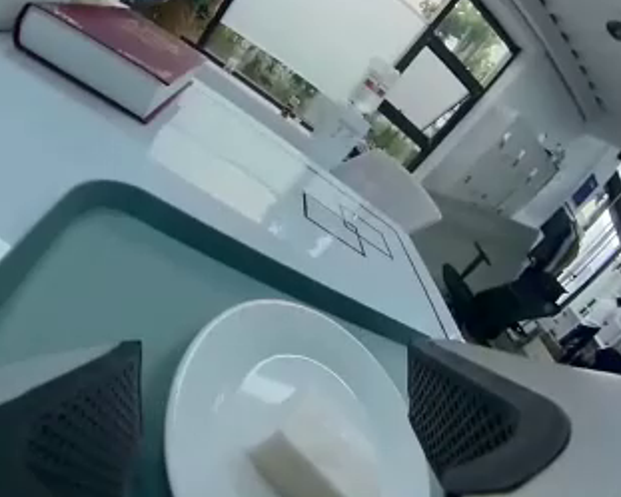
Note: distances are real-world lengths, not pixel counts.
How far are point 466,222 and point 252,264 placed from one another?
9.528 feet

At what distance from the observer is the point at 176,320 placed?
142 mm

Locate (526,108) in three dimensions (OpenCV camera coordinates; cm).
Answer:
(236.2, -139.9, 266.8)

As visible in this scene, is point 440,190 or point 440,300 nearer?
point 440,300

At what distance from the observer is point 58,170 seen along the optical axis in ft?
0.460

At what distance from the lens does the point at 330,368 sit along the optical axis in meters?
0.195

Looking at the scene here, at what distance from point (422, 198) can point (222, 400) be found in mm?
766

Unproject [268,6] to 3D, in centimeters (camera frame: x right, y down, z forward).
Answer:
(-34.4, -216.0, 214.9)

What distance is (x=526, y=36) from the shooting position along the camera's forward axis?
2.235 m

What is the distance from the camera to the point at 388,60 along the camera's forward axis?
8.414ft

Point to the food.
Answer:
[312,476]

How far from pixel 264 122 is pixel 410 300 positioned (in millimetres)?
2522

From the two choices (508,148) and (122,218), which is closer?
(122,218)

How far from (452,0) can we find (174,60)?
129.13 inches

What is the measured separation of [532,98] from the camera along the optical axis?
2604 millimetres

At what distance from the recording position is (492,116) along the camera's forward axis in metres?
2.537

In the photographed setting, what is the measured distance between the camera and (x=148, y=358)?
0.120 metres

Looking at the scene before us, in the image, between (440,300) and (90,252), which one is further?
(440,300)
